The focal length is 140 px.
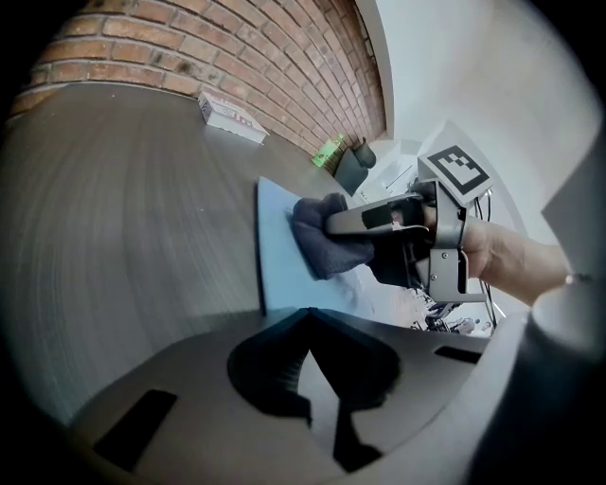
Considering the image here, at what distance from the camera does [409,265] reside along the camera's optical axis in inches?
5.96

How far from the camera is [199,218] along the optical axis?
10.7 centimetres

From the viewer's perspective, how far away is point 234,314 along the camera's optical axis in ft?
0.272

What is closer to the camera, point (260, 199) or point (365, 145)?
point (260, 199)

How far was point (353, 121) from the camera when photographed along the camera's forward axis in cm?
82.5

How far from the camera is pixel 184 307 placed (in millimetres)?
65

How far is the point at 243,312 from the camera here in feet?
0.289

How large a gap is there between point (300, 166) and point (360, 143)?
3.381 ft

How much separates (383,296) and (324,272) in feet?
0.588

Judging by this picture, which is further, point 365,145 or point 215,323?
point 365,145

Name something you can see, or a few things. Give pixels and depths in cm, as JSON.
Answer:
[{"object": "notebook", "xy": [279, 256], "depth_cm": 13.6}, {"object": "cloth", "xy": [322, 247], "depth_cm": 15.3}]

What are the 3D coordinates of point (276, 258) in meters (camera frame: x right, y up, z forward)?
(-0.027, -0.018, 0.132)

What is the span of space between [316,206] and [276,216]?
0.164 feet

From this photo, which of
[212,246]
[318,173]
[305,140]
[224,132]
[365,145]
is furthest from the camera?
[365,145]

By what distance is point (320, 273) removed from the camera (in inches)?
5.92

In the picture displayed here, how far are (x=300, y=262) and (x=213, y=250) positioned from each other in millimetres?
85

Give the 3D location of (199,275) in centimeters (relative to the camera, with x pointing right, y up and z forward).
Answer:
(-7.2, -2.5, 8.2)

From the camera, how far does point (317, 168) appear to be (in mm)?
697
